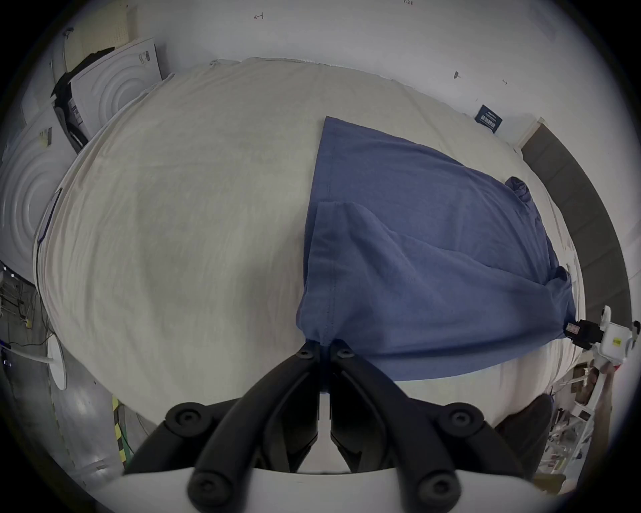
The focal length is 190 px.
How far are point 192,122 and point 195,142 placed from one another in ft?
0.266

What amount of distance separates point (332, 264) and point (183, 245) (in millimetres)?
148

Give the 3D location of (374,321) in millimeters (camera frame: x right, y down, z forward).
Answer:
(44, 53, 148)

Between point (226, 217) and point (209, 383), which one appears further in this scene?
point (226, 217)

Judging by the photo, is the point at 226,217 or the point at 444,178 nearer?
the point at 226,217

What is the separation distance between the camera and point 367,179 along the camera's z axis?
21.1 centimetres

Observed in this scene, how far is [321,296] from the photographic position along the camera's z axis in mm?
145

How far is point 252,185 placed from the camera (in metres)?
0.191

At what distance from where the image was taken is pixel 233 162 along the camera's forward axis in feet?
0.661

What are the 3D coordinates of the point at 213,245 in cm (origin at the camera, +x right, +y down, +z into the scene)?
(-10.2, -1.1, 16.2)

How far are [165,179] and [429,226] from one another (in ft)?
1.120

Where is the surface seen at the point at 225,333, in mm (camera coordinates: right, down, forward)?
(-79, 63, 138)

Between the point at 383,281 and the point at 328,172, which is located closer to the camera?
the point at 383,281

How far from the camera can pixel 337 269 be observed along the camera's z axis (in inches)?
6.17

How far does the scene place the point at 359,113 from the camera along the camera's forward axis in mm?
288

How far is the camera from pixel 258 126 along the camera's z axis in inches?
9.23

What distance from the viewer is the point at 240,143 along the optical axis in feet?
0.709

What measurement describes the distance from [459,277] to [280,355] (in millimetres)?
202

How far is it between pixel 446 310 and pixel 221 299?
211mm

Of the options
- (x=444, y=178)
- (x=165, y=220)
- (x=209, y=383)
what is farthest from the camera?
(x=444, y=178)

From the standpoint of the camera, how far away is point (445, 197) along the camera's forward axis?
0.728 feet

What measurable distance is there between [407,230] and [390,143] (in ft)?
0.503

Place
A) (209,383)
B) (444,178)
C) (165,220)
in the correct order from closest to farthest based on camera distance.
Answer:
(209,383) < (165,220) < (444,178)
